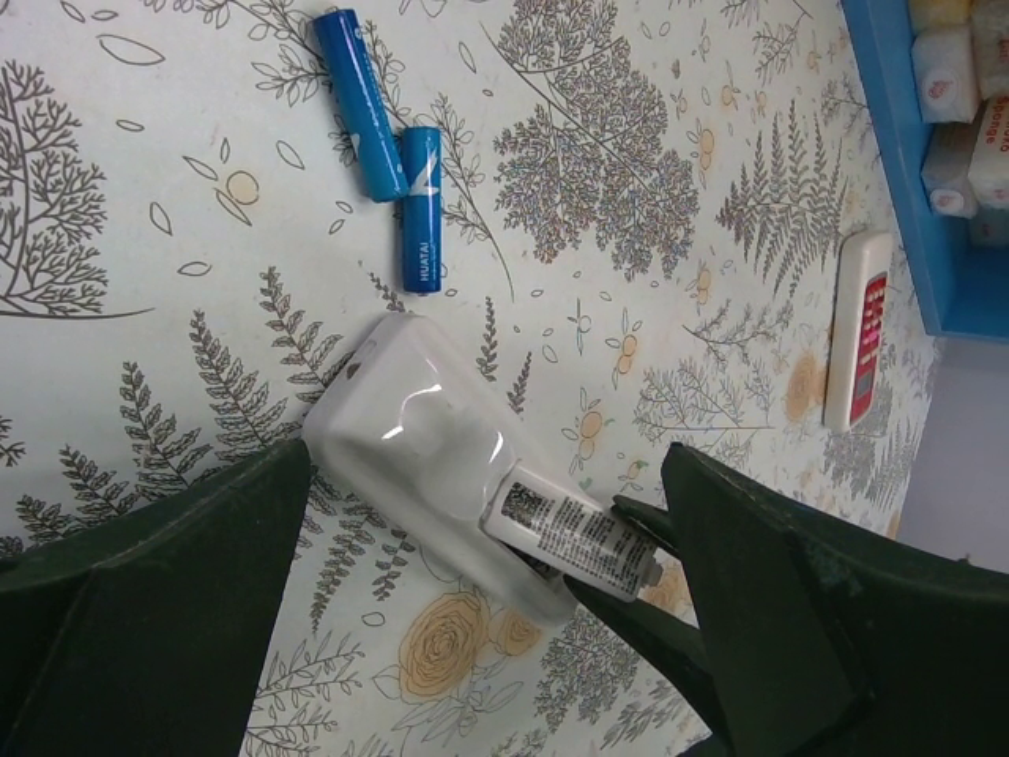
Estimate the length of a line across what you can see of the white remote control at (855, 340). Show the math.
True span: about 13.2 cm
Opposite edges: (845, 430), (869, 231)
Apparent span = sqrt((869 - 845)^2 + (430 - 231)^2) = 200 px
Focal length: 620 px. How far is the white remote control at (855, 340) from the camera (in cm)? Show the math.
Depth = focal length * true span / apparent span = 620 * 13.2 / 200 = 40.9 cm
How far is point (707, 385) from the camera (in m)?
0.305
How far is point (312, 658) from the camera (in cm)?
17.8
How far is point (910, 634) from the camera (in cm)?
6.3
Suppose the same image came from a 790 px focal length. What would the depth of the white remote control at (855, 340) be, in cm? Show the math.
Depth = focal length * true span / apparent span = 790 * 13.2 / 200 = 52.1 cm
